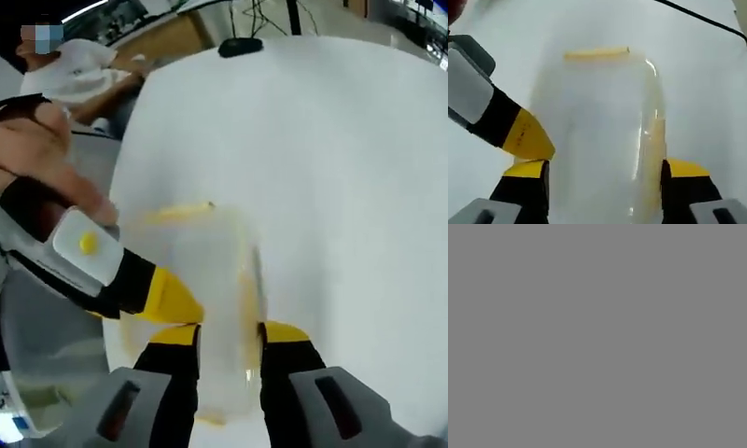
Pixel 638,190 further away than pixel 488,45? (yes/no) no
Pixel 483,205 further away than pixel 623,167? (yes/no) no
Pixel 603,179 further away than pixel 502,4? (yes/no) no
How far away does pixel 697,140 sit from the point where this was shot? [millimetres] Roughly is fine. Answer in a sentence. The range from the camera to pixel 697,140 is 173 millimetres.
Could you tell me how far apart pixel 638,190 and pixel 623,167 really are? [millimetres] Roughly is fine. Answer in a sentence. From pixel 638,190 to pixel 623,167 it is 31 millimetres.
